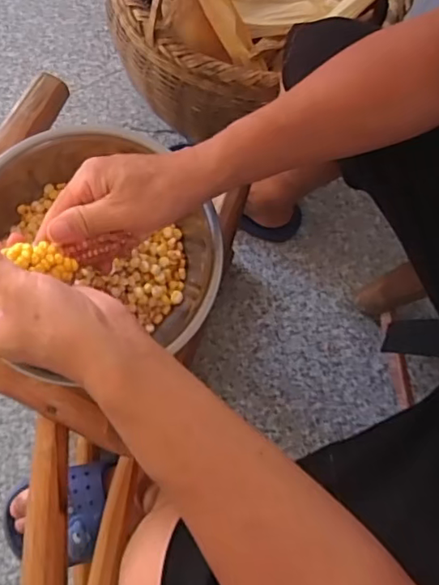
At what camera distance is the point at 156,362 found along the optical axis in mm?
345

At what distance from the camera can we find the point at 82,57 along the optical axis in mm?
905

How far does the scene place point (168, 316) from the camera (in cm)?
50.7

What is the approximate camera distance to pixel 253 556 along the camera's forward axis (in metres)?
0.33

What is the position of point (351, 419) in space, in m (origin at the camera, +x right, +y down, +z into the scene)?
(0.176, 0.163, 0.873)

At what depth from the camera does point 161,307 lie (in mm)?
506

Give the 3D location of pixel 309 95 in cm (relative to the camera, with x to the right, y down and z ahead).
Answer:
(6.6, -14.9, 39.3)

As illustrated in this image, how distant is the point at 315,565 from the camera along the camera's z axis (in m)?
0.33

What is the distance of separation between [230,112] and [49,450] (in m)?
0.43

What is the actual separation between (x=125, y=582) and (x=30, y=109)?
41.7cm

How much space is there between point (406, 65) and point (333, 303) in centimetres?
54.7

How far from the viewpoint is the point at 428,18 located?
389 millimetres

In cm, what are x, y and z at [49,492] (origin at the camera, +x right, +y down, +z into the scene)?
(-14.8, 16.2, 48.3)

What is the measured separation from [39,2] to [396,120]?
817mm

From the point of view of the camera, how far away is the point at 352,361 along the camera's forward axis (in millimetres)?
886

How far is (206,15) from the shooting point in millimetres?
607

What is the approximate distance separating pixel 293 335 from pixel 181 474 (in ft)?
1.87
